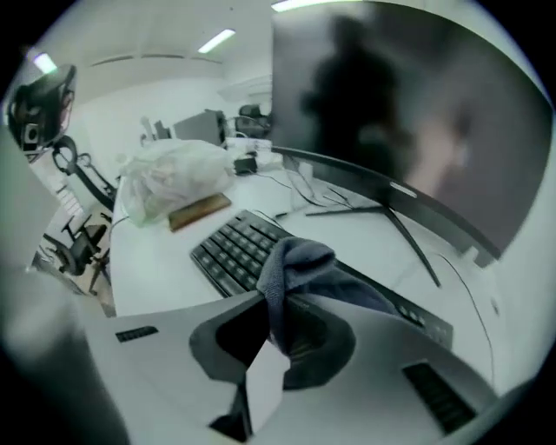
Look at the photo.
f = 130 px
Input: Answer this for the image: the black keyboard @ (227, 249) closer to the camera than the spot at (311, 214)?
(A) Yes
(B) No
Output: A
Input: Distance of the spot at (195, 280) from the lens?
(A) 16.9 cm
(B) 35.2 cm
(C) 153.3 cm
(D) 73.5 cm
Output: A
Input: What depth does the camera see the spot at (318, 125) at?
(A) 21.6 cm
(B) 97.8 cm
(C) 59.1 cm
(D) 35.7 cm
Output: A
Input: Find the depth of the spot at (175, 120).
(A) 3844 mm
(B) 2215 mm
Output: B
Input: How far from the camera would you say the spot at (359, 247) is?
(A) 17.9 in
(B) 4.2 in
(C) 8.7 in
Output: C
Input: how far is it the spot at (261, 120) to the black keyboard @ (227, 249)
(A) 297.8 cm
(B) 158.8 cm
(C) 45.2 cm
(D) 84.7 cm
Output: B
